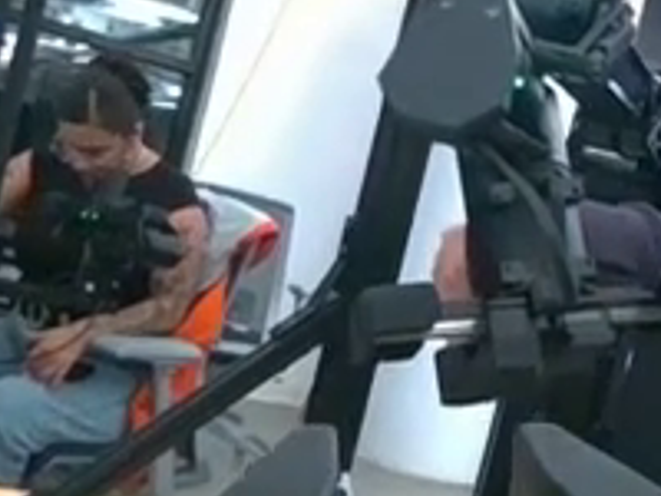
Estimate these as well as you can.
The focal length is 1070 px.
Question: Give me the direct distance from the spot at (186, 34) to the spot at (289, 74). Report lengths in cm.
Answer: 37 cm.

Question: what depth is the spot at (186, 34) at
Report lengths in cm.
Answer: 366 cm.

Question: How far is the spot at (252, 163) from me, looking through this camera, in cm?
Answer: 368 cm.

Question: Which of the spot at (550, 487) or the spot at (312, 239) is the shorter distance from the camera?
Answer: The spot at (550, 487).

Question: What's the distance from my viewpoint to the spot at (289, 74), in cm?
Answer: 371 cm.

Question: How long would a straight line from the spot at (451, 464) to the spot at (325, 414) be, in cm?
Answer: 286 cm.

